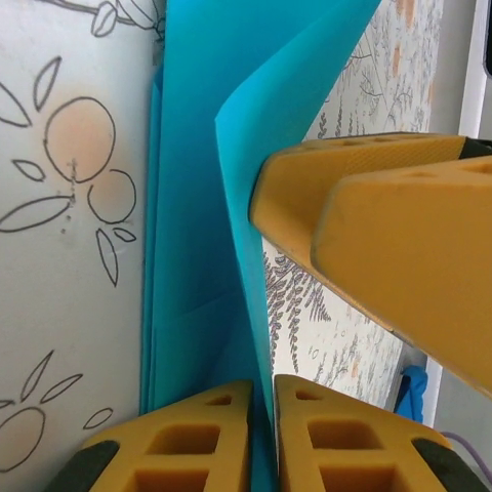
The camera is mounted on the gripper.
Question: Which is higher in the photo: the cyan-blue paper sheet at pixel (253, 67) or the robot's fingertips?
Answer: the cyan-blue paper sheet at pixel (253, 67)

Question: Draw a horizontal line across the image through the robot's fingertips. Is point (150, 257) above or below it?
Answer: above

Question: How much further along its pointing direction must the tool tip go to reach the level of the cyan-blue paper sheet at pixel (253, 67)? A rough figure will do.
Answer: about 22 millimetres

